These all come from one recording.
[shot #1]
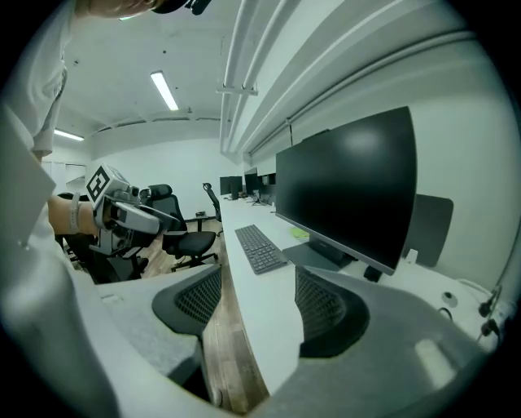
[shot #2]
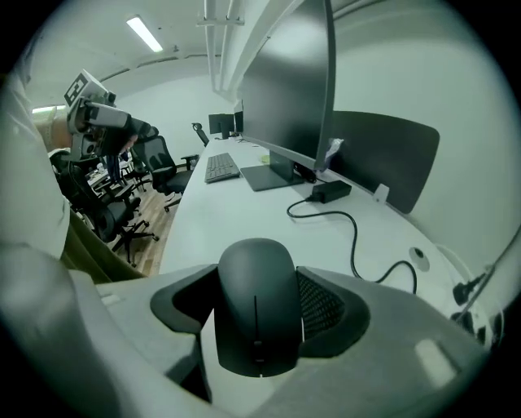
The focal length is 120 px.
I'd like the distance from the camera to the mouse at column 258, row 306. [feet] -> Roughly 0.2 feet.
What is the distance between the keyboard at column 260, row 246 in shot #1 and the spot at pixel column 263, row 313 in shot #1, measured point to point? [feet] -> My estimate is 1.0 feet.
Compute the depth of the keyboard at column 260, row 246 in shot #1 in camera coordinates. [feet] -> 1.7 feet from the camera.
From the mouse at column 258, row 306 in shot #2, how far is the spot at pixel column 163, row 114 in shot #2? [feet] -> About 14.1 feet, straight-line.
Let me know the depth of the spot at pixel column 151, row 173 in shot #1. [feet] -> The camera is 9.5 feet from the spot at pixel column 151, row 173 in shot #1.
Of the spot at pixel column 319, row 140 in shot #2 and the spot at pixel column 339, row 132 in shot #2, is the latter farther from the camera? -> yes
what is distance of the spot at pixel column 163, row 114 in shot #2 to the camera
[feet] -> It's about 7.8 feet away.
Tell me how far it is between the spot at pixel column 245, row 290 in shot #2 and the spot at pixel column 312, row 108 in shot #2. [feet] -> The distance is about 0.8 feet.
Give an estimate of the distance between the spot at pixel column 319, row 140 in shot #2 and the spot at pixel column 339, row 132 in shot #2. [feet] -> Roughly 1.2 feet.
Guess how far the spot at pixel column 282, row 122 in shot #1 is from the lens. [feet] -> I'd estimate 4.4 feet.
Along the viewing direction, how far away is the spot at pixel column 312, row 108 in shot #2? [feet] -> The spot at pixel column 312, row 108 in shot #2 sits about 0.5 feet away.
